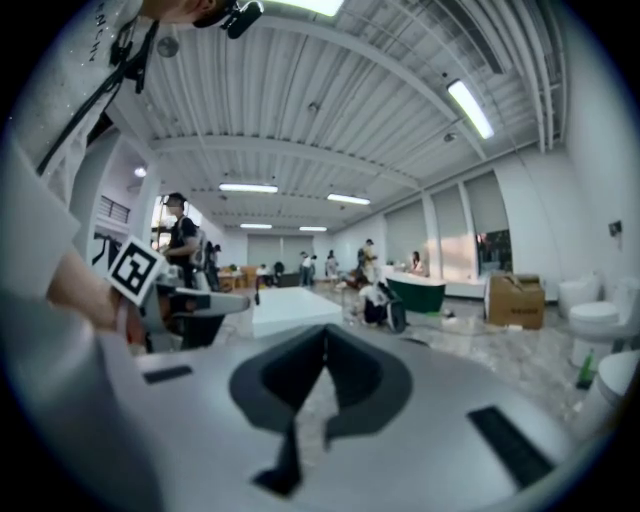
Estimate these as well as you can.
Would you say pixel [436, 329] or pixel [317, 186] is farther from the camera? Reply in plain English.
Pixel [317, 186] is deeper.

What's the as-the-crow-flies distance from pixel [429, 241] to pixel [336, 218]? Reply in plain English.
11.7 ft or so.

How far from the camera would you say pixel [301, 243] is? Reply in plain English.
Depth: 20.3 ft.

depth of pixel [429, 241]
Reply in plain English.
I'd say 10.9 ft.

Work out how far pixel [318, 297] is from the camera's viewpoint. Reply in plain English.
It's about 5.7 ft away.

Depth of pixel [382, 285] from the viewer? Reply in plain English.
Roughly 6.7 ft.

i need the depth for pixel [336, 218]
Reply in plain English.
About 19.6 ft from the camera.

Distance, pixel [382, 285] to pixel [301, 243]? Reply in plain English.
They're about 15.1 ft apart.

